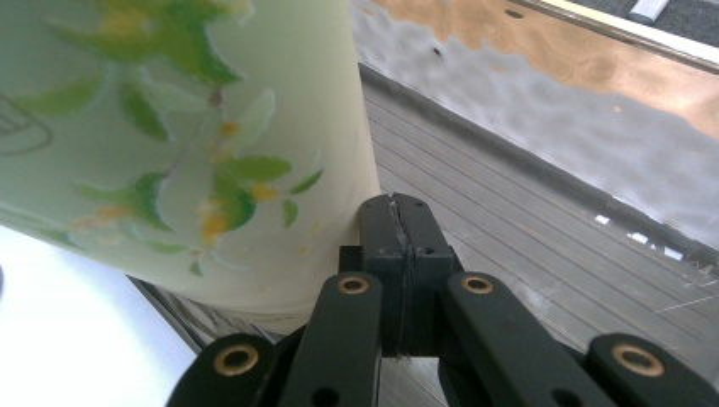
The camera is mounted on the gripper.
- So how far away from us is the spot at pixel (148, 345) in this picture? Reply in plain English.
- The camera is 16.8 cm from the spot at pixel (148, 345).
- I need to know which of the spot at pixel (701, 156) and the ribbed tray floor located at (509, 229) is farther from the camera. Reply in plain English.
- the ribbed tray floor located at (509, 229)
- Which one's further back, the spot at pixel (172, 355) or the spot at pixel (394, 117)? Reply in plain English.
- The spot at pixel (394, 117), I'd say.
